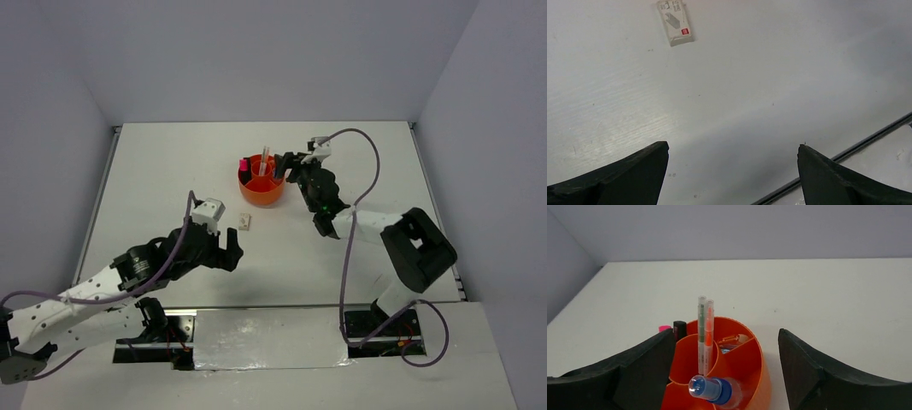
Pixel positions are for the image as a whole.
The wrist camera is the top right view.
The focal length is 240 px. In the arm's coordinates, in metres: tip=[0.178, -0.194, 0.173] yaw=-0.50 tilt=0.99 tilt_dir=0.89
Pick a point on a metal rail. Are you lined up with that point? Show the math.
Metal rail: pixel (789, 184)
Spot straight below the gripper: (703, 145)
Offset right in the image ≈ 0.122 m
Offset up in the image ≈ -0.056 m
Image right, in the arm's axes = (cos(yaw), sin(yaw)) = (cos(-0.50), sin(-0.50)) = (0.878, -0.479)
Image up, in the arm's axes = (-sin(yaw), cos(yaw)) = (0.479, 0.878)
Move = offset right · image right + offset up · image up = 0.122 · (0.878, -0.479) + (-0.056) · (0.479, 0.878) = (0.080, -0.108) m
Goal = tip + move = (0.178, -0.194) + (0.080, -0.108) = (0.258, -0.302) m
Length of the move = √(0.080² + (-0.108)²) = 0.134 m
Lined up (within 0.02 m)? 0.134 ≥ 0.02, so no
